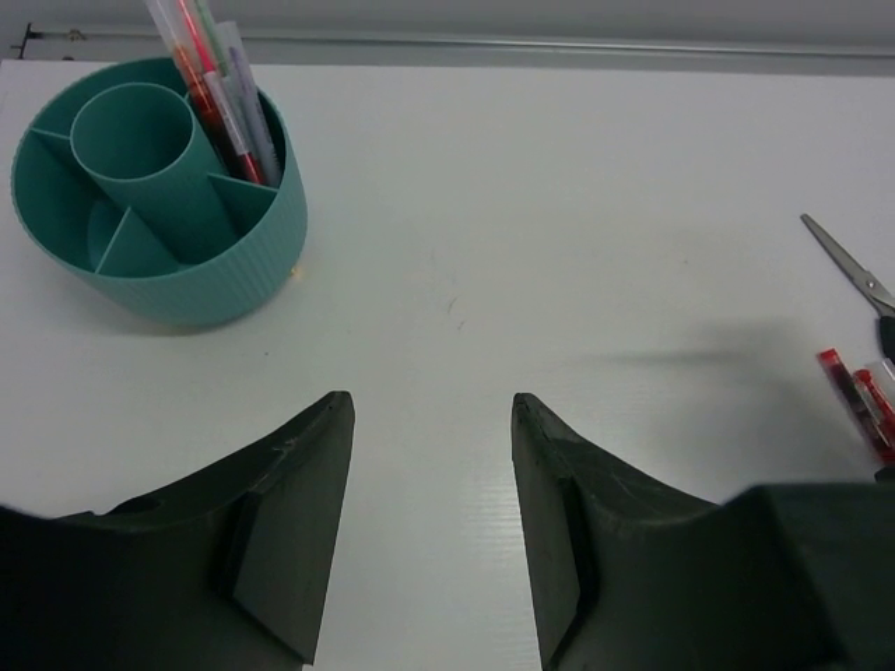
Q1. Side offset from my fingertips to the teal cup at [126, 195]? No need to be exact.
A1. left 6 inches

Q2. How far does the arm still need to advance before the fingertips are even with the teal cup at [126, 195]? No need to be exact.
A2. 6 inches

